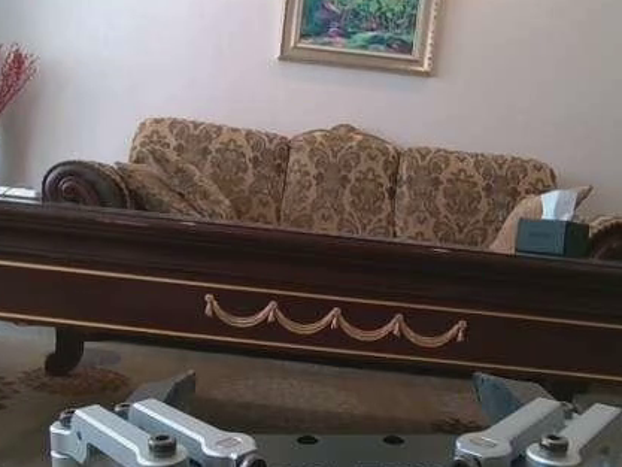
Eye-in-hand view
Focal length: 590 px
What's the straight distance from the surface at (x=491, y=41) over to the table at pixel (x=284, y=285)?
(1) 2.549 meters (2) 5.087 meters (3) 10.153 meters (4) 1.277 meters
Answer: (1) 2.549 meters
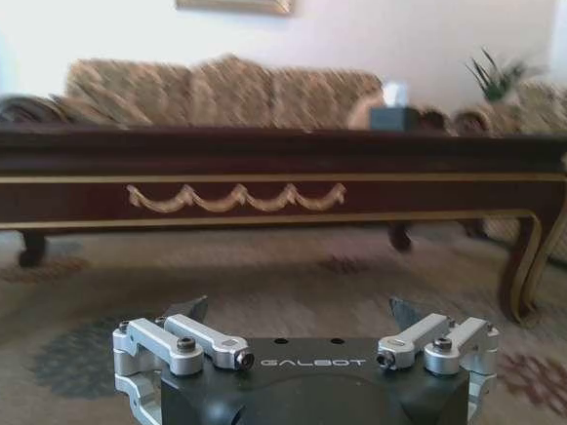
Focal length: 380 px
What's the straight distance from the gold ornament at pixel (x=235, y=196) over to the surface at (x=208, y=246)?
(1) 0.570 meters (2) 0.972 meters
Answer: (2) 0.972 meters
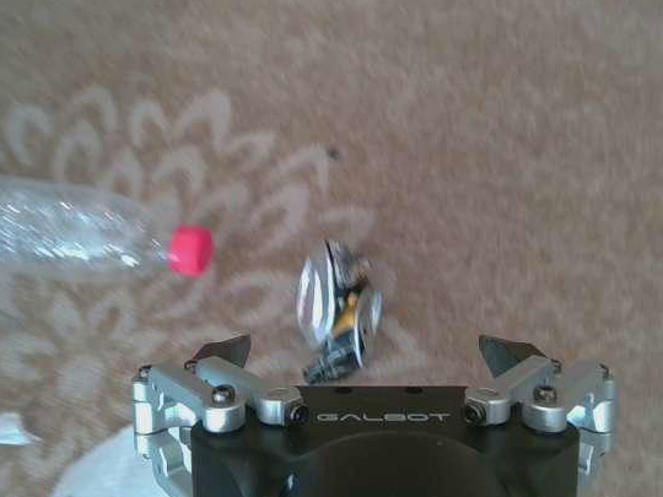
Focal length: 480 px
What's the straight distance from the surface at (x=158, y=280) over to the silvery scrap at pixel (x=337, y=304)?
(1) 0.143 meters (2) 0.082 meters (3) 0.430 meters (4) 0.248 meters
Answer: (1) 0.143 meters
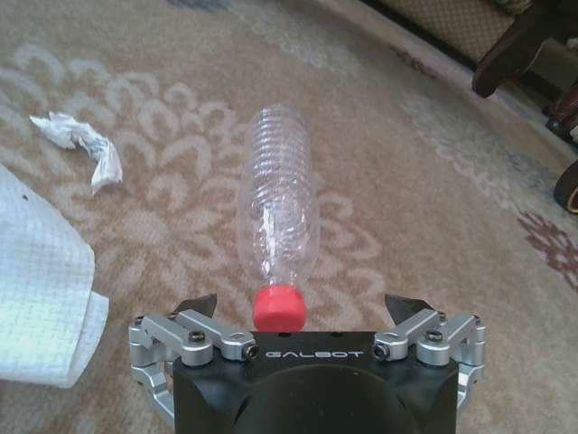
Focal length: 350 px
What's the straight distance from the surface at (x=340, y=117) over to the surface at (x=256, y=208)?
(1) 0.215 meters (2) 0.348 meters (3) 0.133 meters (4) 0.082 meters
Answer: (2) 0.348 meters
